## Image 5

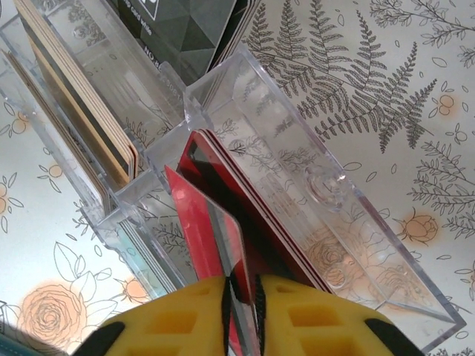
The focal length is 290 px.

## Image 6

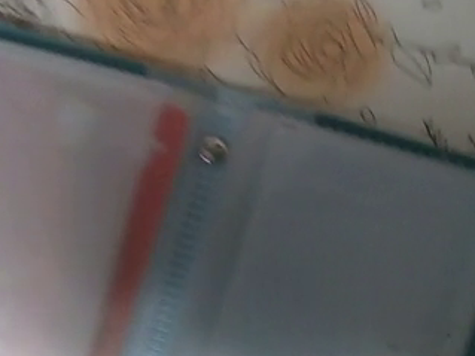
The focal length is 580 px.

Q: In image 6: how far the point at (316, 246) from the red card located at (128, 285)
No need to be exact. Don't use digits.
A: four centimetres
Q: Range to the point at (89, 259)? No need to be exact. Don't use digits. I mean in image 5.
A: seventeen centimetres
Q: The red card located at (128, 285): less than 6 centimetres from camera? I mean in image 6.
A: no
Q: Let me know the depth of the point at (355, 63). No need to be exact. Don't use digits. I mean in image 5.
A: nineteen centimetres
